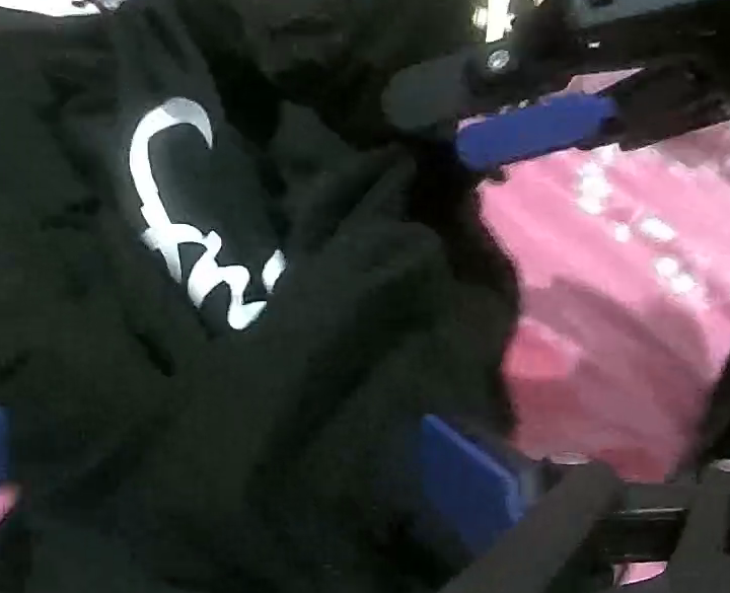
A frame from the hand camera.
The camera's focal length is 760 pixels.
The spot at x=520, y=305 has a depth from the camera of 32cm.
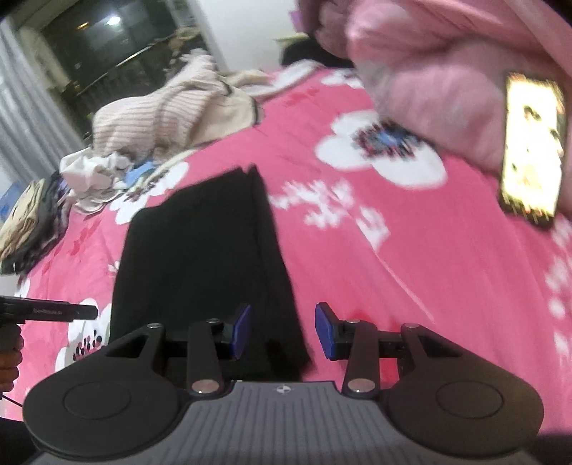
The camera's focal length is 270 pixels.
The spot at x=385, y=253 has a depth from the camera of 22cm.
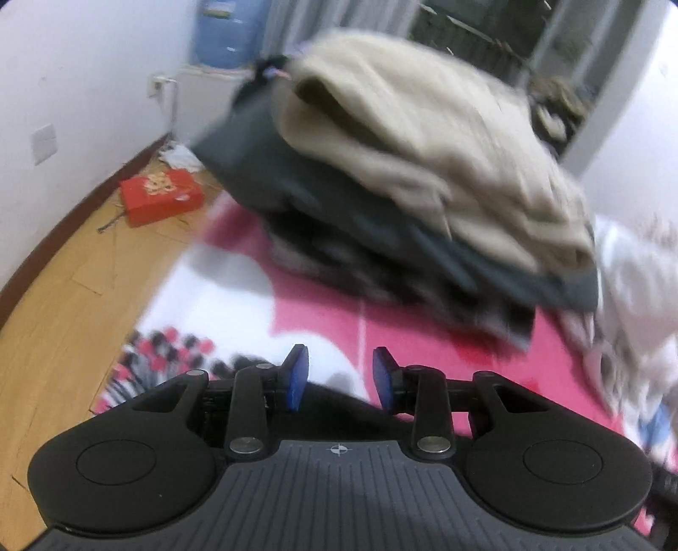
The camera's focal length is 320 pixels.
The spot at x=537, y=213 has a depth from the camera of 18cm.
